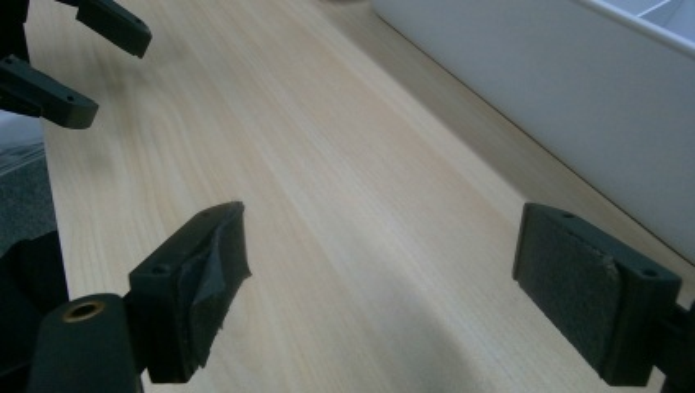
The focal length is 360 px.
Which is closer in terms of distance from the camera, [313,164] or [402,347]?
[402,347]

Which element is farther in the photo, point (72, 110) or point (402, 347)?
point (72, 110)

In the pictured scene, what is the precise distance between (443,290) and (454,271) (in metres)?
0.011

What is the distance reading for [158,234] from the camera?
0.589ft

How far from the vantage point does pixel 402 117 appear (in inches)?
8.28

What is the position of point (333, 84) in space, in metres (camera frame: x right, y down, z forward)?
(-0.009, -0.072, 0.230)

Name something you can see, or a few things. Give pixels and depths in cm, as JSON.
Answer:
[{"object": "tray wall", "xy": [572, 99], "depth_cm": 15.3}]

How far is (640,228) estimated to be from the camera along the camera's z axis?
0.162 meters

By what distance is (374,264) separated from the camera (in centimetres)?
16.3

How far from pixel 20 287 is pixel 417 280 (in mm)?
294

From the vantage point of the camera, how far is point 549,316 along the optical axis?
0.279 feet

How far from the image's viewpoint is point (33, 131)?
1145 mm

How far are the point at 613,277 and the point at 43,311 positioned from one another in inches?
12.97

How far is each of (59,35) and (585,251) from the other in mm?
378

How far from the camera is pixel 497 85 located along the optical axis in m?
0.192

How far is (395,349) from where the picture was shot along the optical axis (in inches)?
5.59

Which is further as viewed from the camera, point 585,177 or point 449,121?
point 449,121

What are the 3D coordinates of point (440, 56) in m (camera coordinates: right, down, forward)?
(0.059, -0.088, 0.225)
